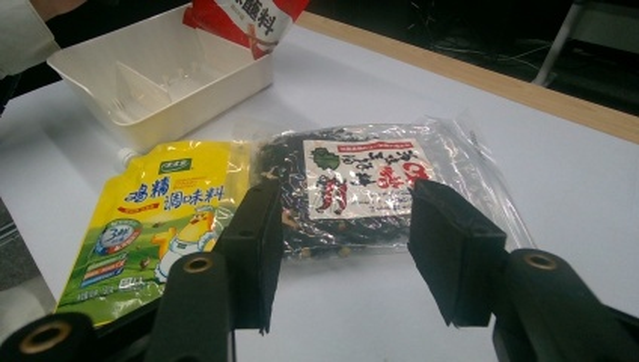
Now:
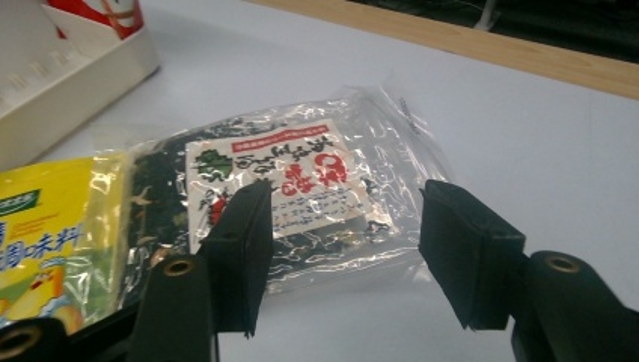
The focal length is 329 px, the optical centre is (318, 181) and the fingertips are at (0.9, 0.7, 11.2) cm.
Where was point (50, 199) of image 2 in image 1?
[199, 166]
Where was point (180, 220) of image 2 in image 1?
[300, 193]
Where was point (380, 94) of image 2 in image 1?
[454, 125]
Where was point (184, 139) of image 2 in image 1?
[301, 137]
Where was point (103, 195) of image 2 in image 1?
[238, 169]
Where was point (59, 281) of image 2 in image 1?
[210, 221]
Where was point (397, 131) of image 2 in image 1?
[467, 155]
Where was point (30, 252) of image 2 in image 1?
[188, 200]
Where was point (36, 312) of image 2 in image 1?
[197, 239]
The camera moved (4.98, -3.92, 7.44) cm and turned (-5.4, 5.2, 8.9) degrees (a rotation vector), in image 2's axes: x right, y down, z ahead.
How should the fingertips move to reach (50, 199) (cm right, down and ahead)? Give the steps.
Same point in image 1: (199, 166)
Lens distortion: small
Corrected for the turn = (199, 166) rotated by (5.4, -5.2, -8.9) degrees = (160, 156)
Shift in x = 160 - 50 = 110 px
Pixels from centre = 160 - 318 = -158 px
Depth = (focal length * move right - pixels from centre * move ahead) / shift = (329 * 4.98 - (-158) * 7.44) / 110 = (1638.42 - (-1175.52)) / 110 = 2813.94 / 110 = 25.6 cm
Right of the camera ≈ -21.1 cm
Down from the camera ≈ 1.5 cm
Offset = (right, down, depth) - fingertips = (-21.1, 1.5, 25.6) - (0.9, 0.7, 11.2) = (-22.0, 0.8, 14.4) cm
If I closed now, would that point be between the fingertips? no
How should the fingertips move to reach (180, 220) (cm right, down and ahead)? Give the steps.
Same point in image 1: (300, 193)
Lens distortion: small
Corrected for the turn = (300, 193) rotated by (5.4, -5.2, -8.9) degrees = (270, 167)
Shift in x = 270 - 180 = 90 px
Pixels from centre = 270 - 318 = -48 px
Depth = (focal length * move right - pixels from centre * move ahead) / shift = (329 * 4.98 - (-48) * 7.44) / 90 = (1638.42 - (-357.12)) / 90 = 1995.54 / 90 = 22.2 cm
Right of the camera = (x - centre x) * depth / focal length = (180 - 318) * 22.2 / 329 = -9.3 cm
Down from the camera = (y - centre y) * depth / focal length = (220 - 181) * 22.2 / 329 = 2.6 cm
Offset = (right, down, depth) - fingertips = (-9.3, 2.6, 22.2) - (0.9, 0.7, 11.2) = (-10.2, 1.9, 11.0) cm
If I closed now, would that point be between the fingertips? no
